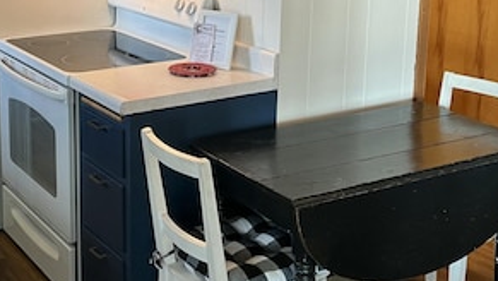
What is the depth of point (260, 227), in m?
2.56
